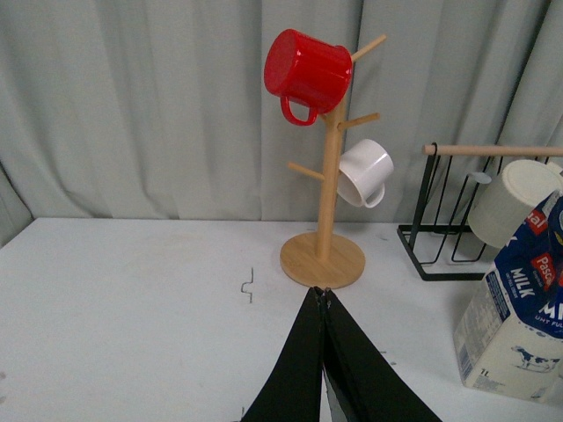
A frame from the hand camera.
(1) Roughly how long would you say the small white mug located at (366, 164) is? Tell me briefly.
Solution: 3.5 inches.
